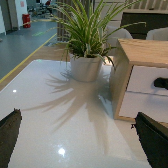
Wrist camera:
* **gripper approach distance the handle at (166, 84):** 21.9 centimetres.
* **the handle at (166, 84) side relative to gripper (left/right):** Right.
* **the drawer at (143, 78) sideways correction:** Right 19.8 centimetres.
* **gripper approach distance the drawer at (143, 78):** 24.5 centimetres.
